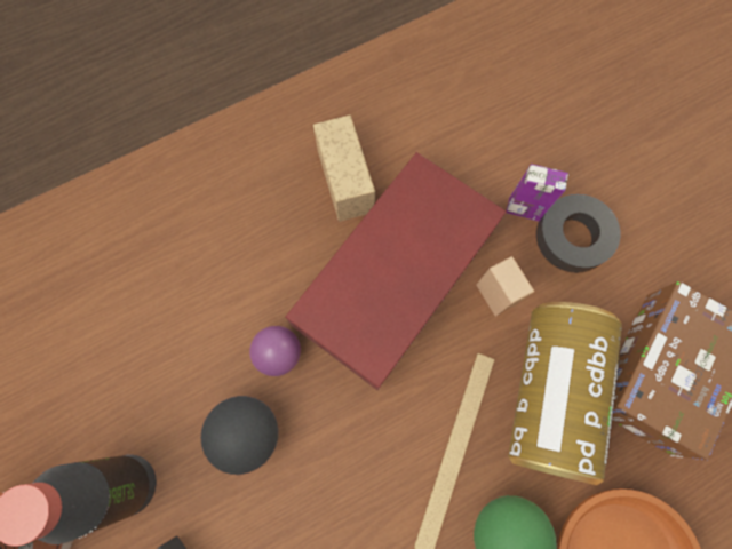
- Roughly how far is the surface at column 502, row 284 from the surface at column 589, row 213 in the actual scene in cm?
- 12 centimetres
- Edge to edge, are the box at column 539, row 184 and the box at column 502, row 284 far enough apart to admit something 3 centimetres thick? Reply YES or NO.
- YES
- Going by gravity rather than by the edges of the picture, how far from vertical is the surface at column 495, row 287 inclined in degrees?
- 1°
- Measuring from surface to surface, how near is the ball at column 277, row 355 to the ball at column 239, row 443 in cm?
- 2 centimetres
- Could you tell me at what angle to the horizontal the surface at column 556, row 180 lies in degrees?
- 0°
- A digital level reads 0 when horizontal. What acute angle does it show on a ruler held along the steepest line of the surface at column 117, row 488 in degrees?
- 90°
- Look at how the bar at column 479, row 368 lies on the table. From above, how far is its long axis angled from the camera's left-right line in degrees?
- 69°
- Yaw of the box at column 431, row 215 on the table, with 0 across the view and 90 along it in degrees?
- 53°
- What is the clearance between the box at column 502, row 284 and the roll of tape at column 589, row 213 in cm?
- 5 centimetres
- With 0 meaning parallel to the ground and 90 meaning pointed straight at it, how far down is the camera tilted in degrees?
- 75°
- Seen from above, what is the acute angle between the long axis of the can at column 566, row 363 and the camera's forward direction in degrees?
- 13°
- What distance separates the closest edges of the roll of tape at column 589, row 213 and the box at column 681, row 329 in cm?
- 4 centimetres
